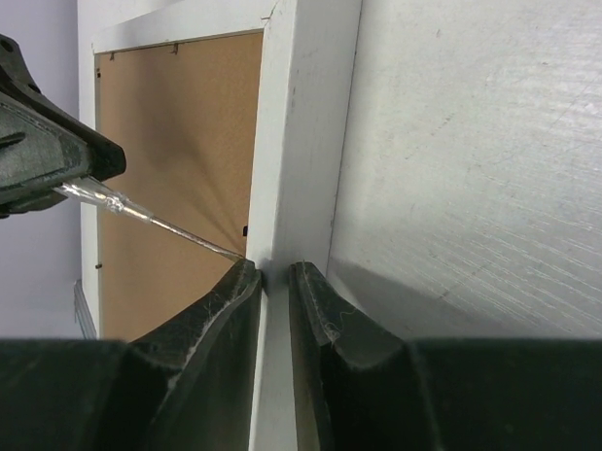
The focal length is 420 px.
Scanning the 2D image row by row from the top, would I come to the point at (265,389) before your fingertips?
No.
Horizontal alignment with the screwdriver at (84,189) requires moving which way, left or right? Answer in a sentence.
Horizontally, the screwdriver at (84,189) is offset from the gripper to the left.
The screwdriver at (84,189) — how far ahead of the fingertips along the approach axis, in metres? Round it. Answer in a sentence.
The forward offset of the screwdriver at (84,189) from the gripper's fingertips along the approach axis is 0.05m.
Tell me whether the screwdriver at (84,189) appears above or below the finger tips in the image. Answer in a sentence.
The screwdriver at (84,189) appears above the finger tips in the image.
